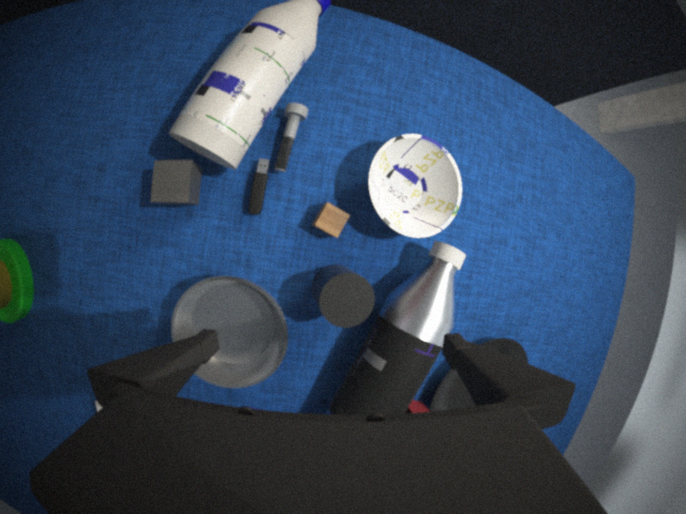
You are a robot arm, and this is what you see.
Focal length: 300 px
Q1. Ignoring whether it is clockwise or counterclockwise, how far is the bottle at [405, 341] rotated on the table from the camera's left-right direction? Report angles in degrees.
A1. 63

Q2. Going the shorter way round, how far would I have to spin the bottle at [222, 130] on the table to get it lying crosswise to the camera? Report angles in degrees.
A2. 62

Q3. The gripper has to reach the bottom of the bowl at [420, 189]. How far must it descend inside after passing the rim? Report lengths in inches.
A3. 1.2

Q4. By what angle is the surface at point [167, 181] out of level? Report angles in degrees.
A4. 0

